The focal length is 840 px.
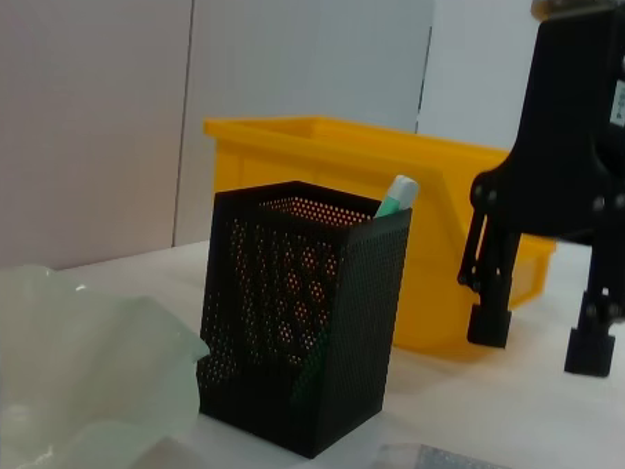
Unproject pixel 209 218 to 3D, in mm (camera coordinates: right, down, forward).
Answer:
(-91, -14, 736)

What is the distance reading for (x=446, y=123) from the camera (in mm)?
995

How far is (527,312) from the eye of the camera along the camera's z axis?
2.111 feet

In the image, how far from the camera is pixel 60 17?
22.15 inches

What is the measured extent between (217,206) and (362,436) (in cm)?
13.3

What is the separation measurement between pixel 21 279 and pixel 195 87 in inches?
11.99

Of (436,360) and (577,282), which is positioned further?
(577,282)

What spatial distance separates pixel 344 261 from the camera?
1.208 ft

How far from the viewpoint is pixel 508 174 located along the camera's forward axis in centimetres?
37.1

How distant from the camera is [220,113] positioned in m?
0.715

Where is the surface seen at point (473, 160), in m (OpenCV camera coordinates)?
(0.118, -0.054, 0.611)

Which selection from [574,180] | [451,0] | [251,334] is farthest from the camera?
[451,0]

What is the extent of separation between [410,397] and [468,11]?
0.618m

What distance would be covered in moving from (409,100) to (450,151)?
0.373m

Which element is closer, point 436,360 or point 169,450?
point 169,450

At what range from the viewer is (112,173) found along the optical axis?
2.074ft

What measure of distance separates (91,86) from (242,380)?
29.1cm

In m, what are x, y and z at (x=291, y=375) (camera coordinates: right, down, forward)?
(-0.009, 0.065, 0.386)

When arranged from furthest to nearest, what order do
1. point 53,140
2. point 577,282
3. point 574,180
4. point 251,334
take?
point 577,282
point 53,140
point 251,334
point 574,180

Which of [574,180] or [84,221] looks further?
[84,221]

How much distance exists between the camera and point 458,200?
0.623 metres

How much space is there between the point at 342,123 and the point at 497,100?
0.348 m

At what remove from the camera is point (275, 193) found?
1.433 feet
